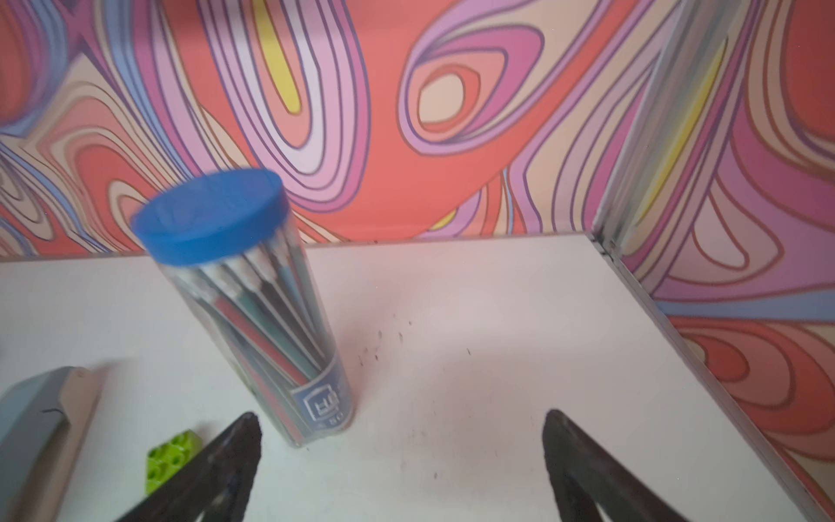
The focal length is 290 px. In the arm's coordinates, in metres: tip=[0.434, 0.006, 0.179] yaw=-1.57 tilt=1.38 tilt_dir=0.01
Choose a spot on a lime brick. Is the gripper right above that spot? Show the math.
Lime brick: at (170, 458)
Going straight down, the gripper lands: below the image
Offset right in the image ≈ -0.193 m
Offset up in the image ≈ 0.046 m
Image right, in the arm's axes = (cos(yaw), sin(yaw)) = (cos(-1.57), sin(-1.57)) = (0.001, -1.000)
Image up, in the arm's axes = (-sin(yaw), cos(yaw)) = (1.000, 0.001)
Move = offset right × image right + offset up × image up = -0.193 × (0.001, -1.000) + 0.046 × (1.000, 0.001) = (0.046, 0.193) m
Target = tip + move = (0.434, 0.006) + (0.046, 0.193) = (0.480, 0.199) m
Distance to move = √(0.046² + 0.193²) = 0.198 m
Lined up (within 0.02 m)? 0.198 ≥ 0.02, so no
